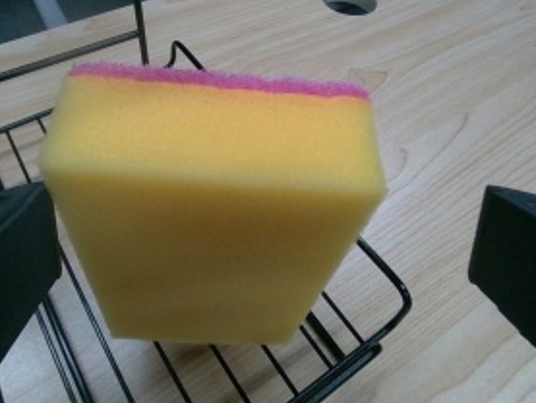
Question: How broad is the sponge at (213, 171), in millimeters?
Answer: 64

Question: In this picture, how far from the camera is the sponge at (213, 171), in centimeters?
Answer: 8.3

